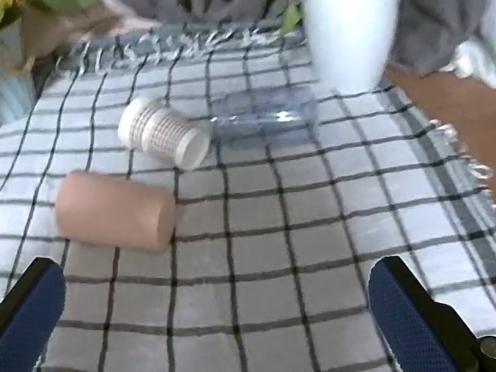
The side of the image the white patterned cup @ (x=164, y=133) must move toward to reach the checked cloth @ (x=244, y=291) is the right.
For the checked cloth @ (x=244, y=291) to get to the pink cup @ (x=117, y=210), it must be dragged across the image to the left.
If the pink cup @ (x=117, y=210) were picked up and set down at the white plant pot @ (x=351, y=36), it would have traveled across the image to the right.
the on-screen vertical direction for getting the checked cloth @ (x=244, y=291) to the white plant pot @ (x=351, y=36) is up
Pushing the white plant pot @ (x=351, y=36) to the checked cloth @ (x=244, y=291) moves it, in depth from the camera, closer
